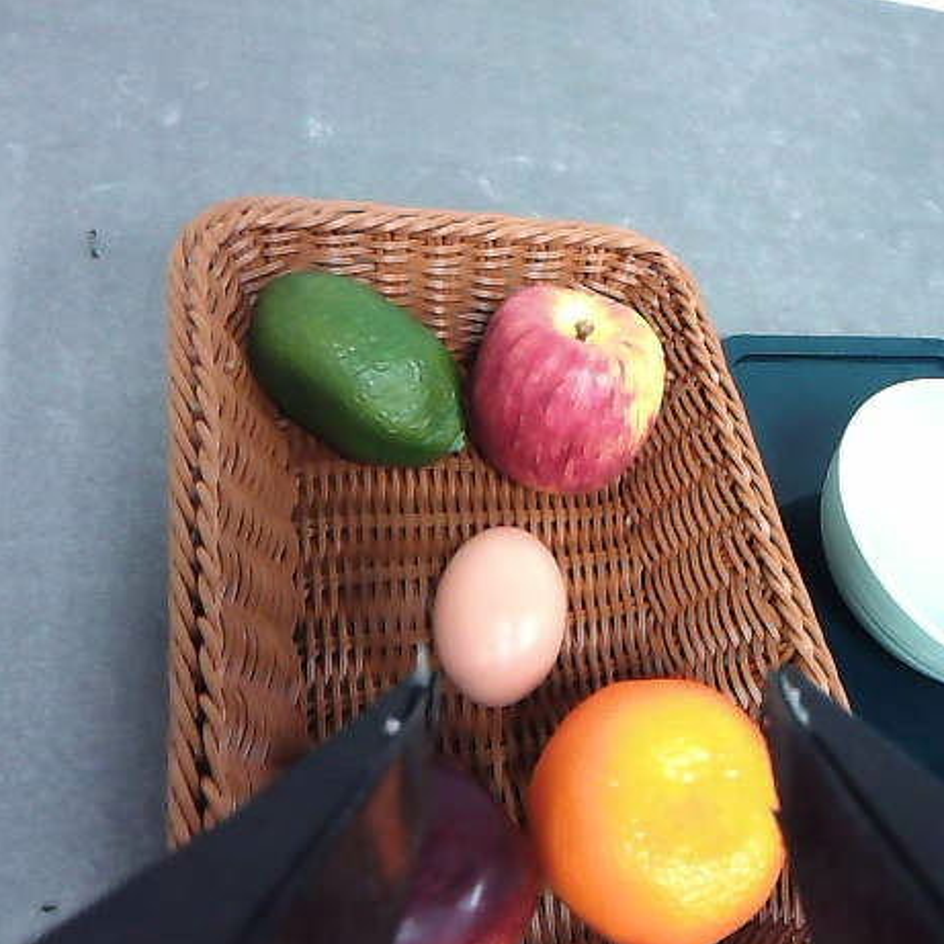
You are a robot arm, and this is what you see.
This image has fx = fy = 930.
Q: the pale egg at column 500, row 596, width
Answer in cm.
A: 4.3
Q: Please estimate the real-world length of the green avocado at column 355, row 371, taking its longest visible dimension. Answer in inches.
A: 3.4
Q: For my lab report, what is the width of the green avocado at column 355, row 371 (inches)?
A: 2.2
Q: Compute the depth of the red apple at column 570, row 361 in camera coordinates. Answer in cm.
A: 31.8
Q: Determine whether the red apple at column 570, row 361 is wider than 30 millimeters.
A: yes
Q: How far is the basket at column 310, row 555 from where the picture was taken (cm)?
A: 32.8
